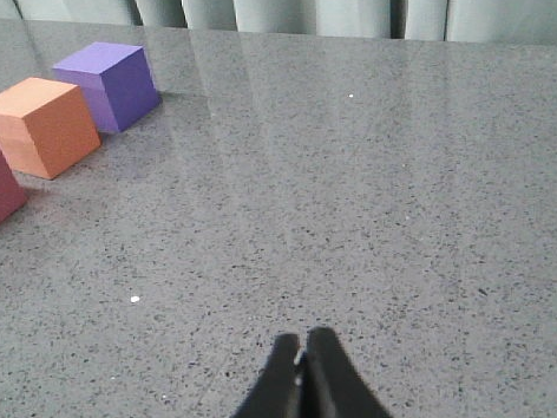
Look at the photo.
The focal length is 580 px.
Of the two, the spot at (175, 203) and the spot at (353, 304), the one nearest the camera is the spot at (353, 304).
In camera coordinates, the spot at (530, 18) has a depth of 58.7 cm.
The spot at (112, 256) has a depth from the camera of 40.8 cm.
